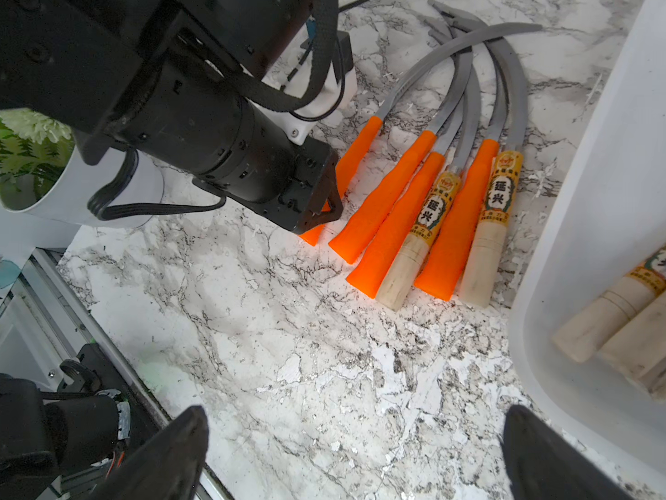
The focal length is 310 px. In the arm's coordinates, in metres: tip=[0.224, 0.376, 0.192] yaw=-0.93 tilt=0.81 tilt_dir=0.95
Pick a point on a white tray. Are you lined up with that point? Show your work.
White tray: pixel (619, 167)
Going straight down, the gripper lands at: (412, 377)
Gap right in the picture ≈ 0.175 m
Gap up in the picture ≈ 0.155 m
Picture right, in the arm's axes = (cos(yaw), sin(yaw)) = (cos(-0.93), sin(-0.93)) = (0.598, -0.802)
Picture up, in the arm's axes = (-sin(yaw), cos(yaw)) = (0.802, 0.598)
Move = gap right × picture right + gap up × picture up = 0.175 × (0.598, -0.802) + 0.155 × (0.802, 0.598) = (0.229, -0.048) m
Goal = tip + move = (0.224, 0.376) + (0.229, -0.048) = (0.453, 0.328) m
Distance to move = √(0.229² + (-0.048)²) = 0.234 m
Lined up (within 0.02 m)? 0.234 ≥ 0.02, so no
